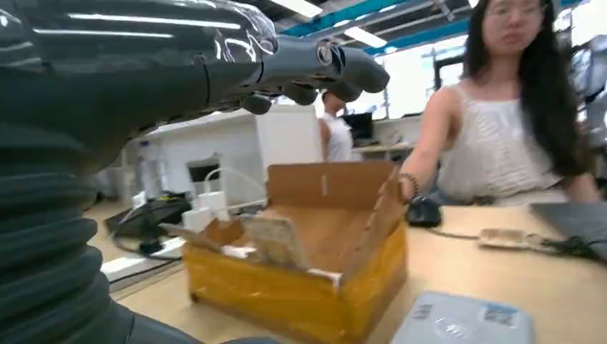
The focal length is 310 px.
What distance separates the spot at pixel (312, 116) from the camera? Answer in a sentence.
Along the camera's viewing axis, the spot at pixel (312, 116) is 74 cm out.
